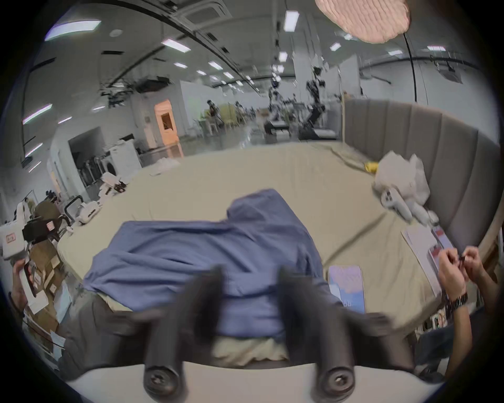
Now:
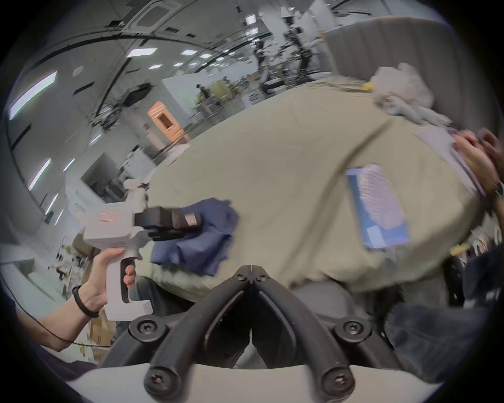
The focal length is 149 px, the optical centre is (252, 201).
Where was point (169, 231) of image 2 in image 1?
moved
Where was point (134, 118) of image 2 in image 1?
[140, 107]
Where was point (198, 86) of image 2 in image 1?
[209, 101]
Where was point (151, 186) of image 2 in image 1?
[126, 190]
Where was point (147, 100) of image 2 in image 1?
[159, 94]
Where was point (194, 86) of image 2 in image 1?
[206, 100]
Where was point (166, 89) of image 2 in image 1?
[180, 91]
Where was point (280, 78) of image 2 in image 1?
[286, 122]
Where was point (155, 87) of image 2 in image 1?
[172, 85]
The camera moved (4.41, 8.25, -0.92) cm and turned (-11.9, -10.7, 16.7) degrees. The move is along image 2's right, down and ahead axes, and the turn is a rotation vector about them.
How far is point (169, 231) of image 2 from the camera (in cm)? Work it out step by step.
Match in image 1: it moved, so can't triangulate
Estimated depth ~ 22.8 cm
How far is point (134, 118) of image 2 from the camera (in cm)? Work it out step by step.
Match in image 1: (140, 107)
Lens distortion: too large to triangulate
Estimated depth ~ 518.1 cm
